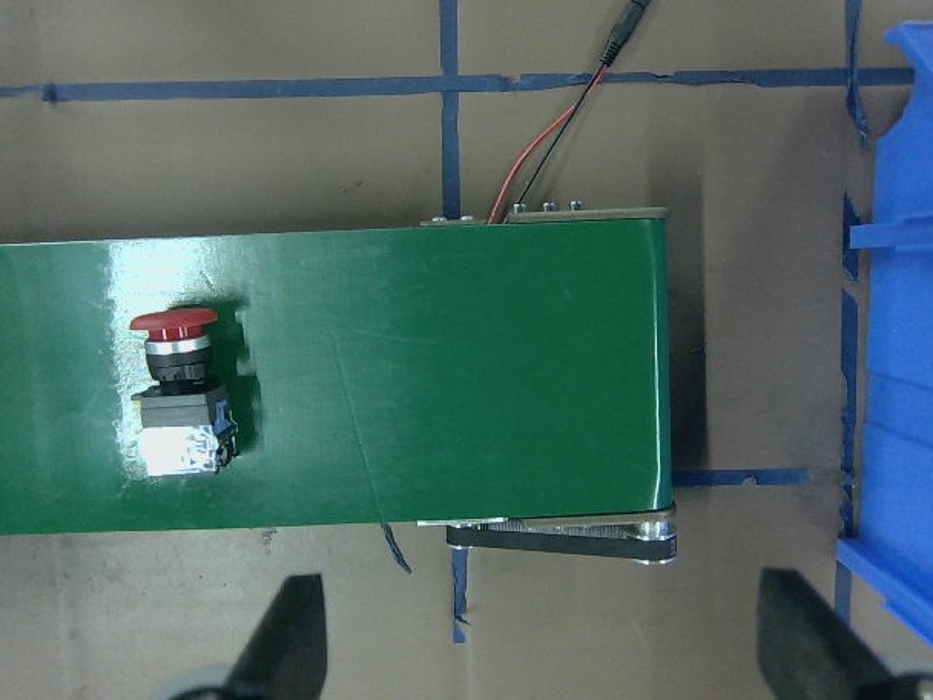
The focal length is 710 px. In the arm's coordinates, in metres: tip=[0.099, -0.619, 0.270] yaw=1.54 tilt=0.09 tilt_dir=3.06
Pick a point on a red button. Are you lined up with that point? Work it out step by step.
Red button: at (172, 324)
Going straight down, the gripper lands at: (508, 436)
Error right in the picture ≈ -0.162 m
Error up in the picture ≈ 0.062 m
Picture right, in the arm's axes = (cos(yaw), sin(yaw)) = (cos(1.54), sin(1.54)) = (0.031, 1.000)
Picture up, in the arm's axes = (-sin(yaw), cos(yaw)) = (-1.000, 0.031)
Move = error right · picture right + error up · picture up = -0.162 · (0.031, 1.000) + 0.062 · (-1.000, 0.031) = (-0.067, -0.160) m
New position = tip + move = (0.099, -0.619) + (-0.067, -0.160) = (0.032, -0.779) m
Length of the move = √((-0.067)² + (-0.160)²) = 0.173 m
Lined up (within 0.02 m)? 0.173 ≥ 0.02, so no
